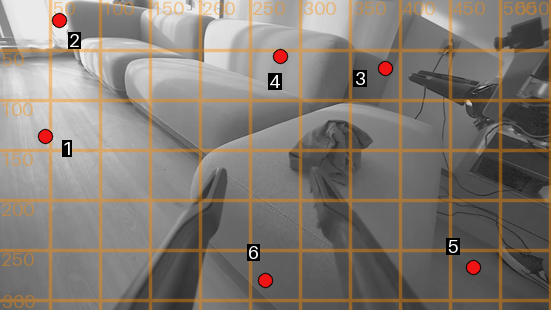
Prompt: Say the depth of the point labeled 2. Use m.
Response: 2.458 m.

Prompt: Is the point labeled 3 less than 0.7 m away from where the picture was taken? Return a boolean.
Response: False

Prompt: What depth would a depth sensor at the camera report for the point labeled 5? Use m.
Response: 0.764 m.

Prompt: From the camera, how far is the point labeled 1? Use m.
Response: 1.049 m.

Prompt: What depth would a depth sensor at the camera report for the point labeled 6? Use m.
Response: 0.444 m.

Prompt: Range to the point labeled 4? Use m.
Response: 1.248 m.

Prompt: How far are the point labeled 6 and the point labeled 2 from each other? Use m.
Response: 3.827 m.

